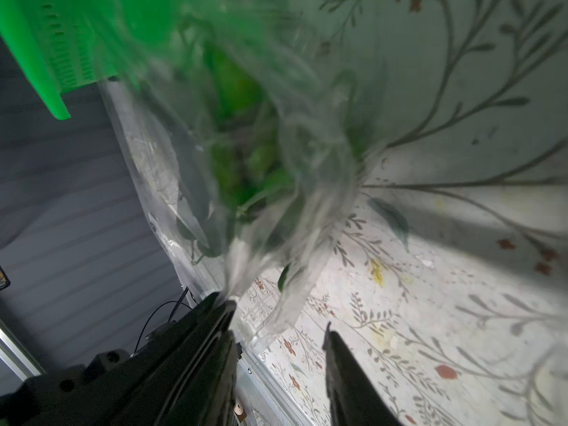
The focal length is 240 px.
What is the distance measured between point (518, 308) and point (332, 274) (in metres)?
0.090

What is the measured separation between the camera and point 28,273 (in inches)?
20.67

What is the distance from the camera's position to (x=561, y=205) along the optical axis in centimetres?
6.8

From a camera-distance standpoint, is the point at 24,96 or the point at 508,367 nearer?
the point at 508,367

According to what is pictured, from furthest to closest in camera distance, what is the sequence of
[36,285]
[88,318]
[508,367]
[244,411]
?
[244,411] > [88,318] > [36,285] > [508,367]

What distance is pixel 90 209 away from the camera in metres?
0.565

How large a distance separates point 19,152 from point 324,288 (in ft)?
2.130

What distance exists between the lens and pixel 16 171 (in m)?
0.473

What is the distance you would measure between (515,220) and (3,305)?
0.829m

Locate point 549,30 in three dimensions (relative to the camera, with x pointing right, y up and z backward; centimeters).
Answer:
(6.5, 4.1, -5.8)

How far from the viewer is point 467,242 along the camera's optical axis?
0.090 metres

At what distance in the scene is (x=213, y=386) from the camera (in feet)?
0.213

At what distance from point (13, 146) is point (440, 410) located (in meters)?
0.731

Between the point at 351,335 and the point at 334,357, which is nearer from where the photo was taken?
the point at 334,357

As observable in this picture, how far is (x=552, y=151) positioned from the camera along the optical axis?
0.065 m

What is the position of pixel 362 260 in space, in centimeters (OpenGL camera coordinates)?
(4.4, -2.5, -13.4)

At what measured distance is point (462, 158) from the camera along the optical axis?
3.19 inches
